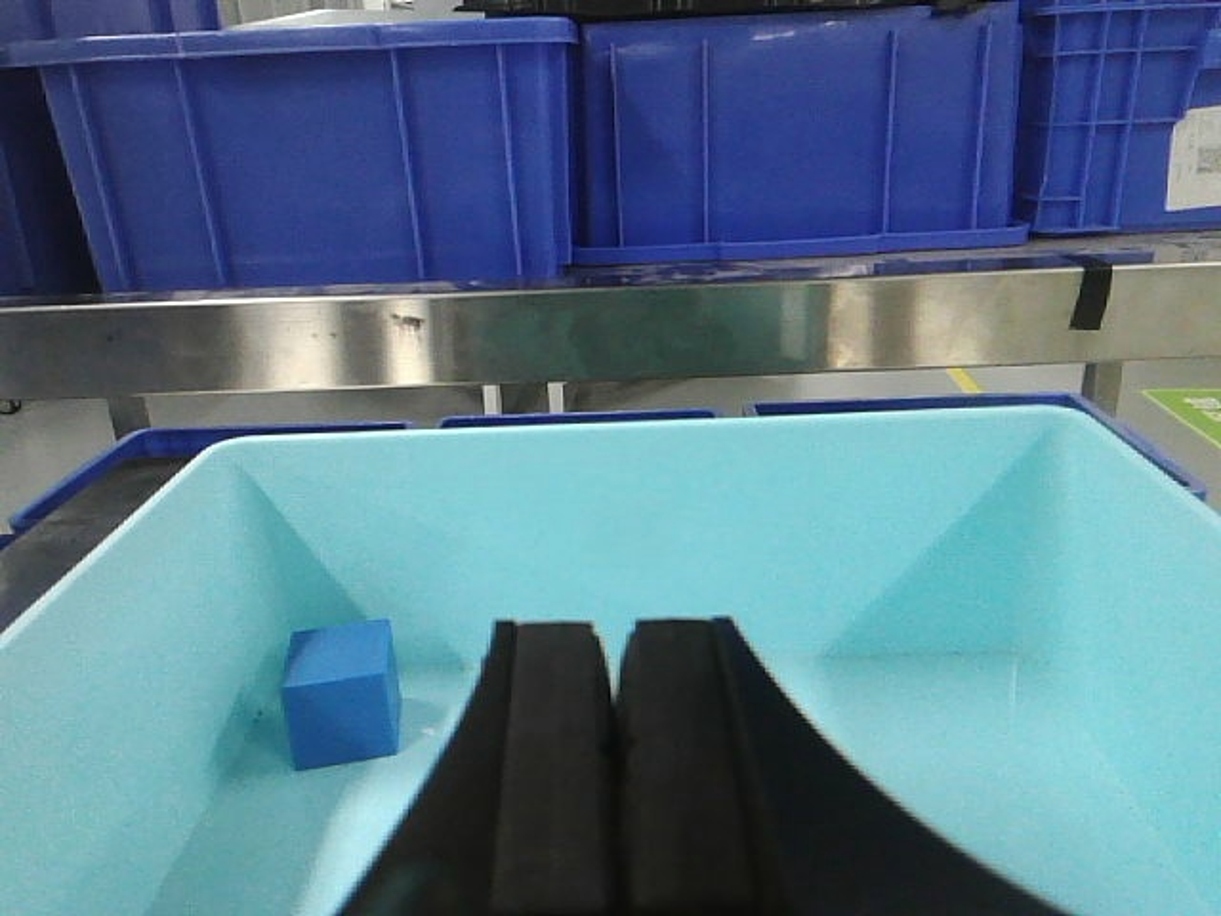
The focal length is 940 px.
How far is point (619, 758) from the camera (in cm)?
8.5
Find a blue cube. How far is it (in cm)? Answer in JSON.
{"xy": [338, 695], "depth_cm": 31.7}
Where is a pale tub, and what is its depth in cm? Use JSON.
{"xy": [954, 497], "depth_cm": 35.0}
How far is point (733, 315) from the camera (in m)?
0.56
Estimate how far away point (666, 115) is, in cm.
69.5
